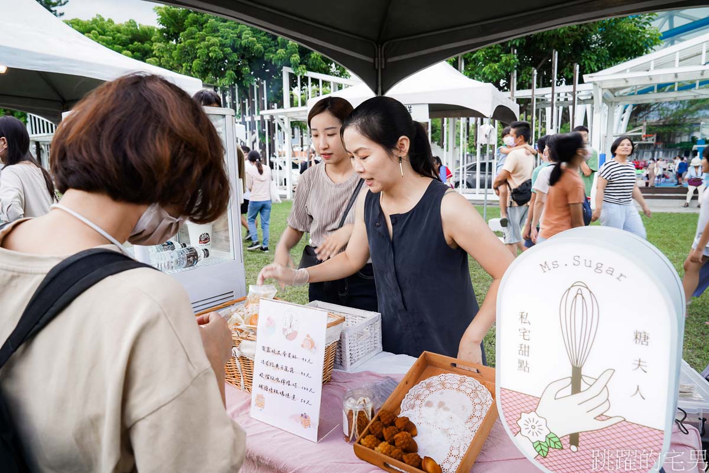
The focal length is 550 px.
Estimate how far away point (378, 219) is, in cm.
177.5
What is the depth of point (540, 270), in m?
0.941
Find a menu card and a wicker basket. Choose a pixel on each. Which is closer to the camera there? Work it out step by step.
Menu card: at (289, 367), depth ≈ 129.9 cm
Wicker basket: at (245, 363), depth ≈ 144.3 cm
Depths: 129.9 < 144.3
Closer: menu card
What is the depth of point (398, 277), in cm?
172.9
